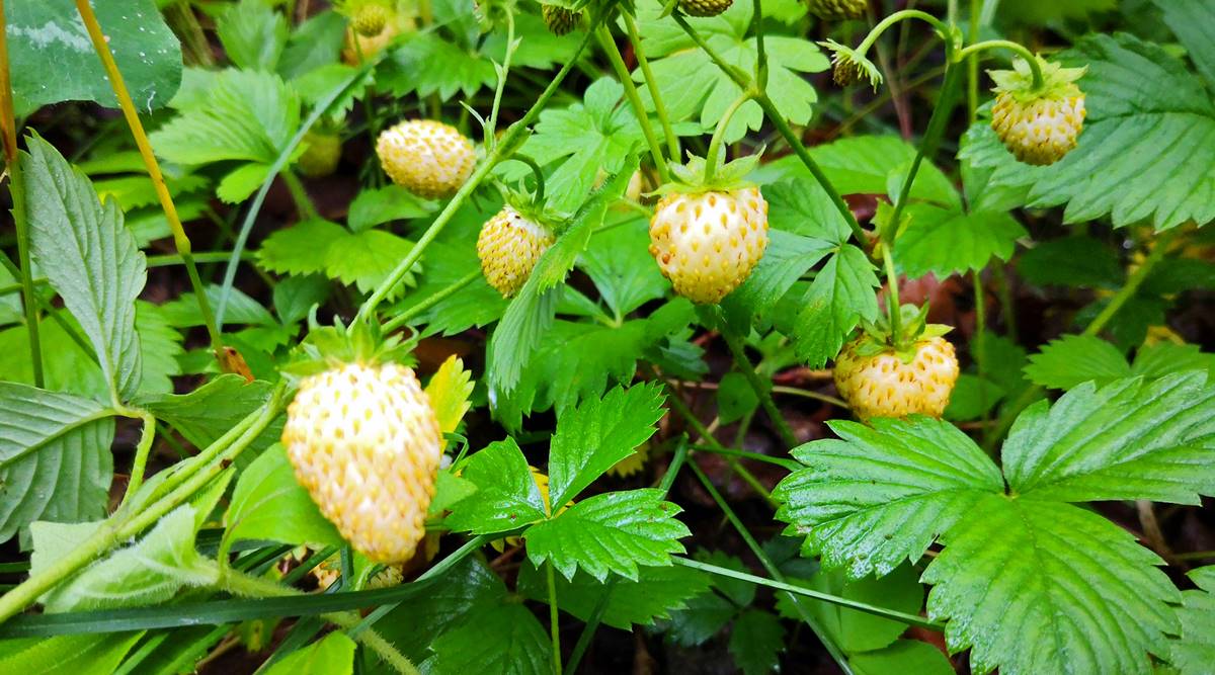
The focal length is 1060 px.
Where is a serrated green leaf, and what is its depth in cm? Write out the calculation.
Location: (87, 260)
Endpoints: (36, 136), (136, 387)
Size in the image = sqrt((136 - 36)^2 + (387 - 136)^2) = 270 px
True size: about 3.0 cm
Distance = focal length * true size / size in the image = 1060 * 3.0 / 270 = 11.8 cm
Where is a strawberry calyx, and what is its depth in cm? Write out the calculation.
Location: (905, 336)
Endpoints: (856, 346), (950, 326)
Size in the image = sqrt((950 - 856)^2 + (346 - 326)^2) = 96 px
True size: about 1.2 cm
Distance = focal length * true size / size in the image = 1060 * 1.2 / 96 = 13.2 cm
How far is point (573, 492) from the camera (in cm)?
12.4
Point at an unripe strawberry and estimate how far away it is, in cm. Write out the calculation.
Location: (367, 455)
Endpoints: (340, 368), (399, 563)
Size in the image = sqrt((399 - 340)^2 + (563 - 368)^2) = 204 px
True size: about 1.7 cm
Distance = focal length * true size / size in the image = 1060 * 1.7 / 204 = 8.8 cm
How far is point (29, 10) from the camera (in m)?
0.135
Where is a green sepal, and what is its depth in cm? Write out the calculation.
Location: (346, 347)
Endpoints: (292, 352), (417, 341)
Size in the image = sqrt((417 - 292)^2 + (352 - 341)^2) = 125 px
True size: about 1.2 cm
Distance = focal length * true size / size in the image = 1060 * 1.2 / 125 = 10.2 cm
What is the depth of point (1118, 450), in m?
0.123
